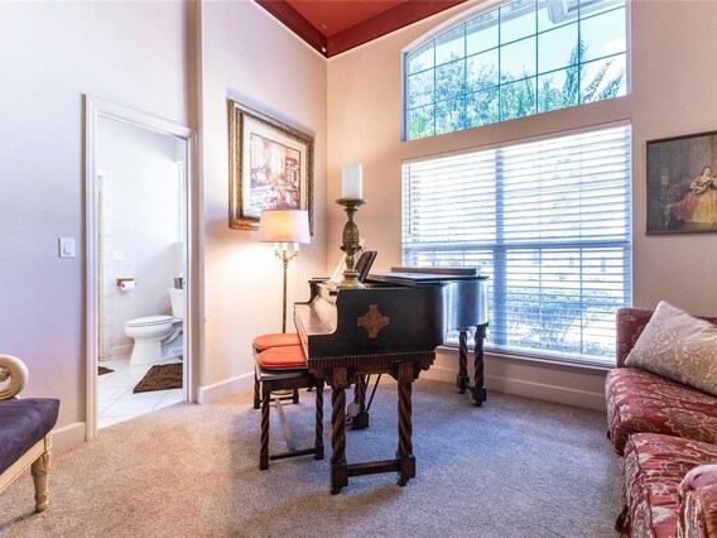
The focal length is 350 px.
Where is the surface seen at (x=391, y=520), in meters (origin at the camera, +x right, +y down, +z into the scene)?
(0.14, 1.06, 1.47)

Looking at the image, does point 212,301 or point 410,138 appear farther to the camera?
point 410,138

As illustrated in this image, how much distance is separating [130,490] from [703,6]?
4384 millimetres

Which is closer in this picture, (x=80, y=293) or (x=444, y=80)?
(x=80, y=293)

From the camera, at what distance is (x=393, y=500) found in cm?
161

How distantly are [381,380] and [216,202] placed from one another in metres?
2.17

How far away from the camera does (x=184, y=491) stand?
65.5 inches

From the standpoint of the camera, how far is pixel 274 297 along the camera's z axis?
335 centimetres

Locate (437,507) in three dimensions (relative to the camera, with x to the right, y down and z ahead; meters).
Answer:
(0.35, 1.06, 1.56)

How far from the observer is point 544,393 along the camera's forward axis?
9.25ft

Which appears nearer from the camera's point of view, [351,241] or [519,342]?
[351,241]

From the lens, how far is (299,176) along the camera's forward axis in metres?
3.62

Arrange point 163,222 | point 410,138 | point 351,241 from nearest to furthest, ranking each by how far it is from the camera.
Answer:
point 351,241, point 410,138, point 163,222

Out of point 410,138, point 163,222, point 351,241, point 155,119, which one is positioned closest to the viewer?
point 351,241

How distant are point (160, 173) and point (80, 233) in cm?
267

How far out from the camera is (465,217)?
3.24 metres

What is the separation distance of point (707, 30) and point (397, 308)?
2799 millimetres

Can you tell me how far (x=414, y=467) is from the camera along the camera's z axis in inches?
69.8

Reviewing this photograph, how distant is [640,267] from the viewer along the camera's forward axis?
2502 millimetres

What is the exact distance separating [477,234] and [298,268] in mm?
1783

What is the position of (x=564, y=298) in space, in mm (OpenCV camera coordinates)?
(1643, 235, 2799)

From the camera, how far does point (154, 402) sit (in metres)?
2.78

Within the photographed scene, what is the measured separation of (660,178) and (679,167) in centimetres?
11
